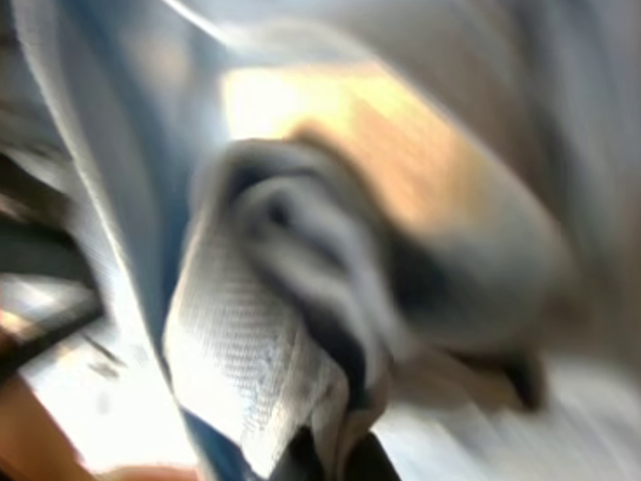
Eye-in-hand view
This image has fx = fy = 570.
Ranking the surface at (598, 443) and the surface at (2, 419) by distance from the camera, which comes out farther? surface at (2, 419)
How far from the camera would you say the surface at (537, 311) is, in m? 0.120
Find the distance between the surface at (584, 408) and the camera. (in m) 0.125
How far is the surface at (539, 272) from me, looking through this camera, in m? 0.117
